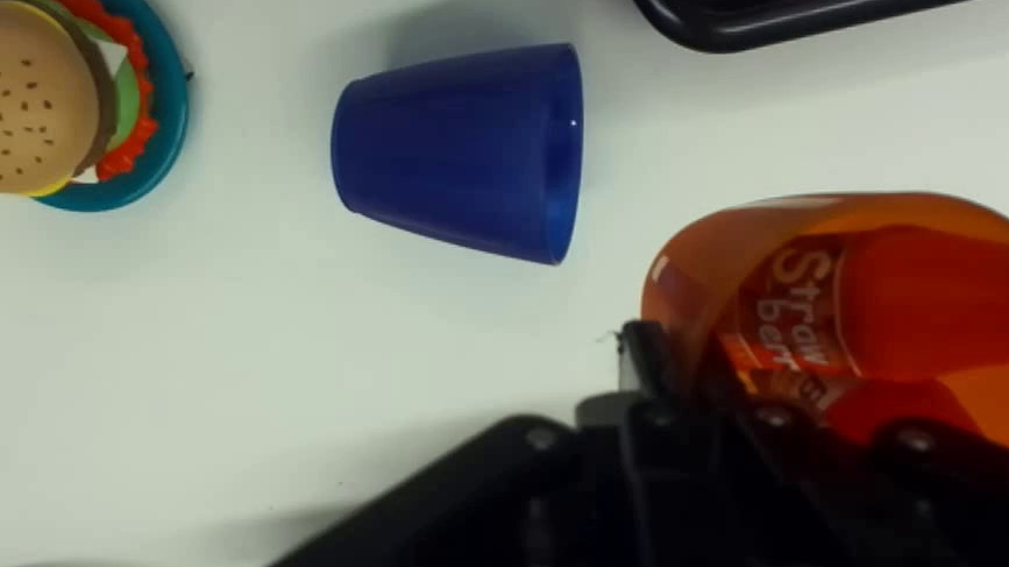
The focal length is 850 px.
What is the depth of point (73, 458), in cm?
40.0
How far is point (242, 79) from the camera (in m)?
0.337
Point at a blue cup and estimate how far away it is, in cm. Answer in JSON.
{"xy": [459, 126], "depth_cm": 27.9}
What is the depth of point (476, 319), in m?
0.366
